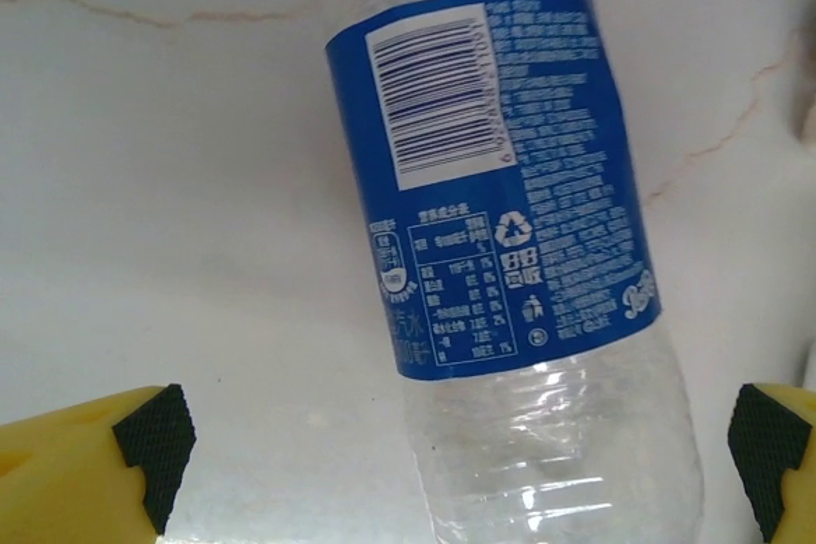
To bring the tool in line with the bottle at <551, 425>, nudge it right.
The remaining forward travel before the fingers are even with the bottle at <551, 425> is 1.6 centimeters.
